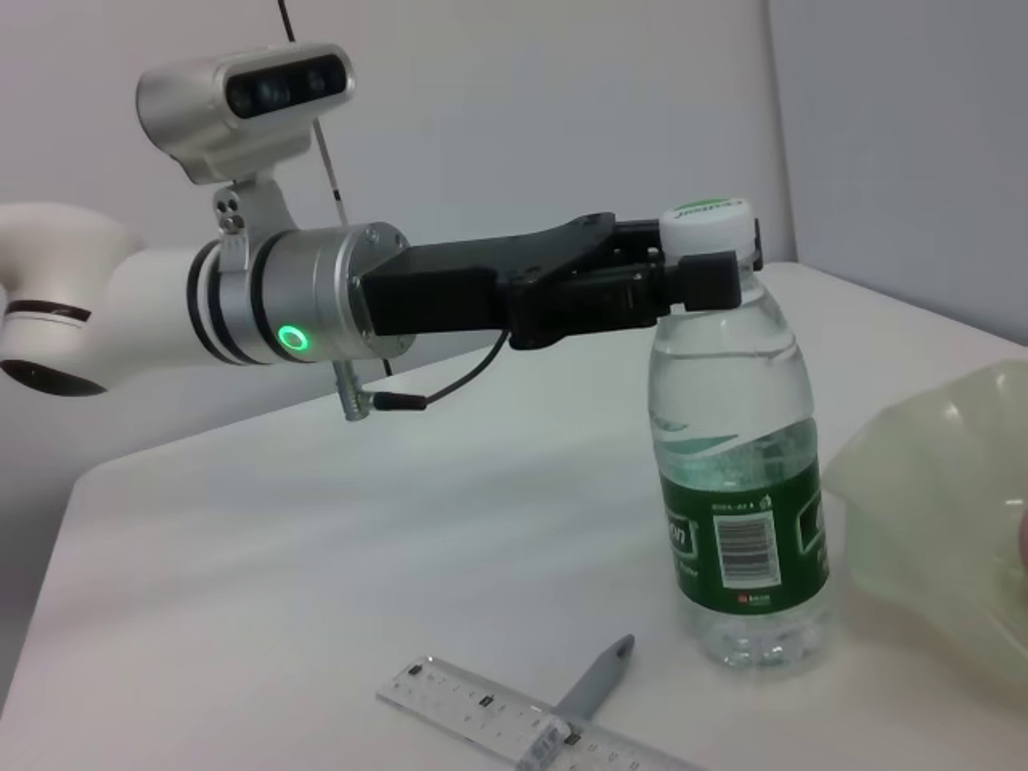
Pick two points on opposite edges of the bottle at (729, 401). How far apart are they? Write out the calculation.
True size ≈ 17.8 cm
Endpoints: (705, 202), (763, 665)
Size in pixels = √((763 − 705)² + (665 − 202)²) = 467 px
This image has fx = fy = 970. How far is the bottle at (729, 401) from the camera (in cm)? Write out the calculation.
Depth = focal length × true size ÷ size in pixels = 970 × 17.8 ÷ 467 = 37.0 cm
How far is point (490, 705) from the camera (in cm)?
39.3
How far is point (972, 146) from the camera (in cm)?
59.6
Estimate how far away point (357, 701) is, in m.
0.415
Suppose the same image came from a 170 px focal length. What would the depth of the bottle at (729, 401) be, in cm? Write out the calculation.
Depth = focal length × true size ÷ size in pixels = 170 × 17.8 ÷ 467 = 6.5 cm
